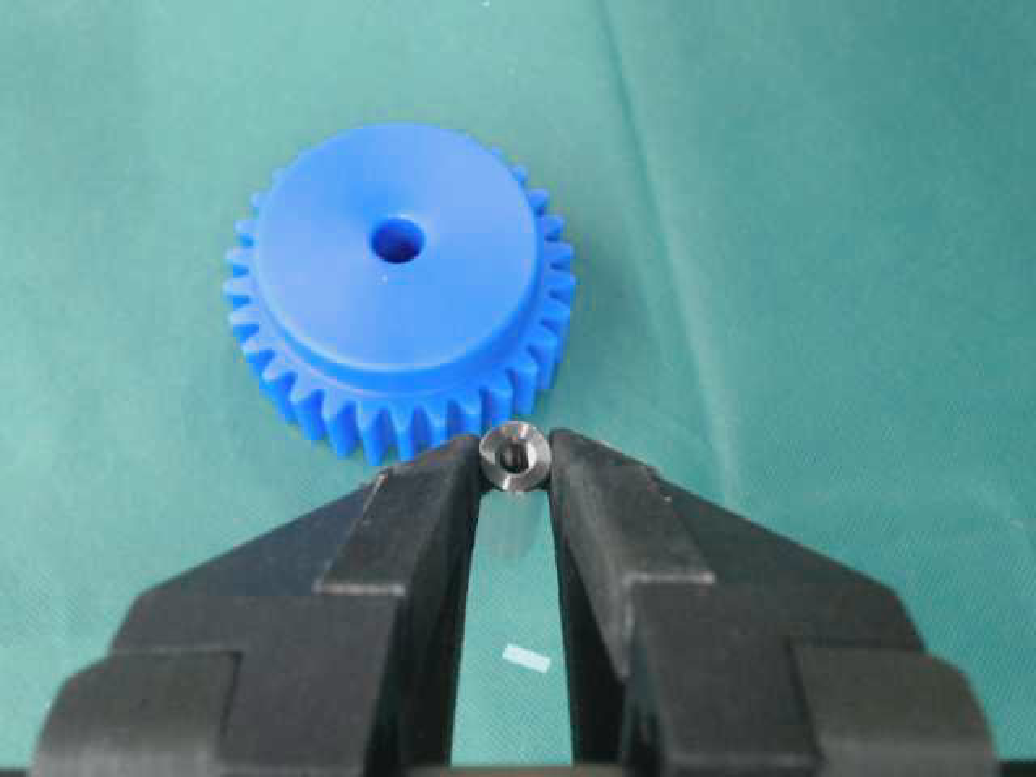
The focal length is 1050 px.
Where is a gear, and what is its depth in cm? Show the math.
Location: (400, 287)
Edges: (241, 345), (561, 229)
Apparent span = √((561 − 241)² + (345 − 229)²) = 340 px
Actual span ≈ 8.6 cm
Distance from the camera = focal length × actual span / apparent span = 1050 × 8.6 / 340 = 26.6 cm
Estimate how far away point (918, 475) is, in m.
0.28
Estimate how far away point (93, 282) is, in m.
0.29
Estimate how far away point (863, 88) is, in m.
0.32
